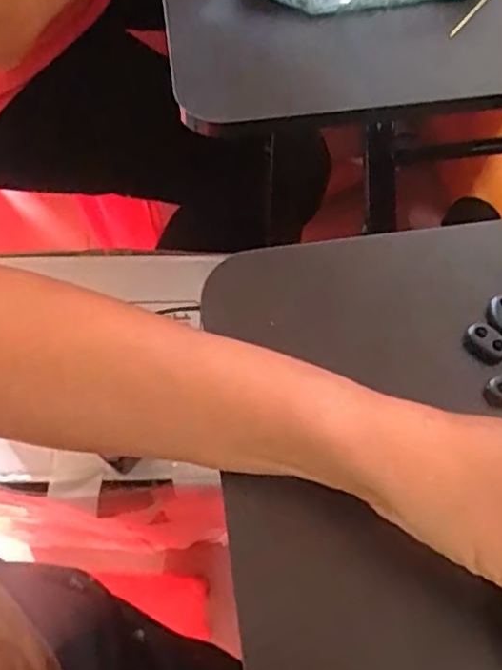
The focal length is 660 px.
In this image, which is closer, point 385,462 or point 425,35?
point 385,462

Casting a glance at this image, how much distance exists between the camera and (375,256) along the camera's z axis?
359mm

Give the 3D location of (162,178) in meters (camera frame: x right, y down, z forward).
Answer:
(-0.100, -0.177, 0.735)

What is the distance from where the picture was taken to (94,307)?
290 millimetres

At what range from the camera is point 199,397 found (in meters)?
0.275

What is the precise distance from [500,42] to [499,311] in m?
0.219

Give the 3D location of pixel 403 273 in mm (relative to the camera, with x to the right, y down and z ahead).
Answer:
(83, -34, 357)

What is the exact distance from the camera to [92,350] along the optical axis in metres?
0.283

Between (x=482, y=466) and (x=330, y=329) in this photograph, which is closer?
(x=482, y=466)

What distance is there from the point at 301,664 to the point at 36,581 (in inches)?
8.47

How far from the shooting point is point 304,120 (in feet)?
1.356

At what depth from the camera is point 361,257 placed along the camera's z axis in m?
0.359

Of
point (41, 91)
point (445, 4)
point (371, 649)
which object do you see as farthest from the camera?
point (41, 91)

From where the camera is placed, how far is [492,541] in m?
0.244

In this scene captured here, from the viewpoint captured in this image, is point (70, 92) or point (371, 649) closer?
point (371, 649)

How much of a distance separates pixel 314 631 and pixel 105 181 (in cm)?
54.4

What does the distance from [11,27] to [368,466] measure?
0.396m

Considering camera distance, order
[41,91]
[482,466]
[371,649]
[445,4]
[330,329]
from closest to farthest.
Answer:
[482,466] < [371,649] < [330,329] < [445,4] < [41,91]

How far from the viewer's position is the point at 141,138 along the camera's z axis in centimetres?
68.6

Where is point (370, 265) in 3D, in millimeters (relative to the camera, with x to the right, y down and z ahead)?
(65, -38, 359)

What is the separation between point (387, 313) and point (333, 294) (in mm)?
30

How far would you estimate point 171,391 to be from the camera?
279 millimetres

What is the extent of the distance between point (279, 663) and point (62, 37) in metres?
0.572
